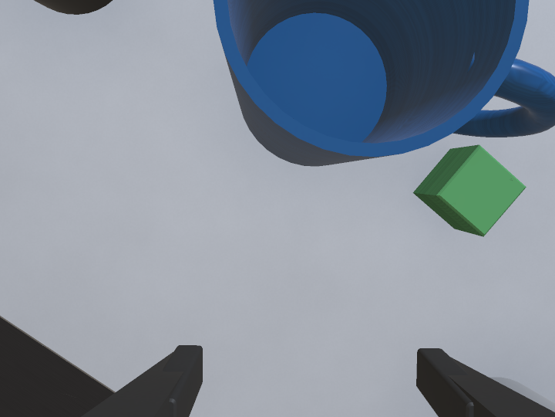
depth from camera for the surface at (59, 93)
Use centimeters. Approximately 17.6cm.
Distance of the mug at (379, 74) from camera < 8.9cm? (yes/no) no
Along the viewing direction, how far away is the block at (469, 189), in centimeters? I'd say 16.0cm.
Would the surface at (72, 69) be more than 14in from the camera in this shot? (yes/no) no
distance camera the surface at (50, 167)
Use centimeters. It's 17.8cm away.
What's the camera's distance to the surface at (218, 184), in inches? About 7.2in from the camera.
